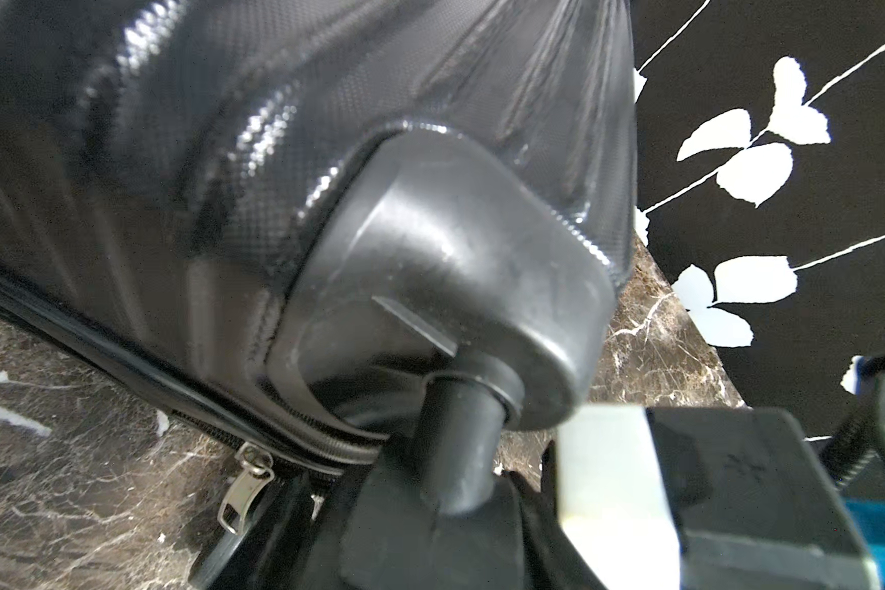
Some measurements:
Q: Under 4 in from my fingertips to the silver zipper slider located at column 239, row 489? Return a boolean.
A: False
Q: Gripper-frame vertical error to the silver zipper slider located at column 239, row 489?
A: 3.9 in down
